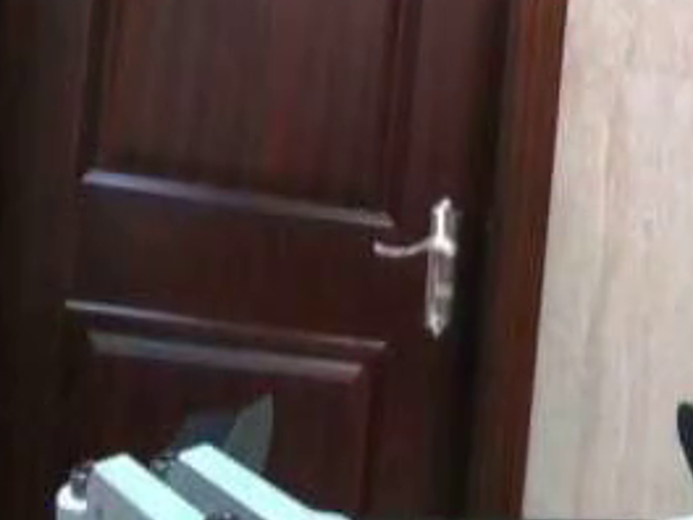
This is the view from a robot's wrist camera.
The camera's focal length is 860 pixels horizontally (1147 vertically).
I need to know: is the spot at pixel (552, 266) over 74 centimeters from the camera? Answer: Yes
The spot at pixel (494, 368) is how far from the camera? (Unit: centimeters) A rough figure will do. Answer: ~114 centimeters
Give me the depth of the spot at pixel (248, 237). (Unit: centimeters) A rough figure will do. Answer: ~123 centimeters
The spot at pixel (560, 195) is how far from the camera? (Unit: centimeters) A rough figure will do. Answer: ~115 centimeters
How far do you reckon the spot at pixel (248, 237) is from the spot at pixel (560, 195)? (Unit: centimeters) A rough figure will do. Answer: ~44 centimeters
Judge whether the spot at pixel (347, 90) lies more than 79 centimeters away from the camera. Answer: Yes
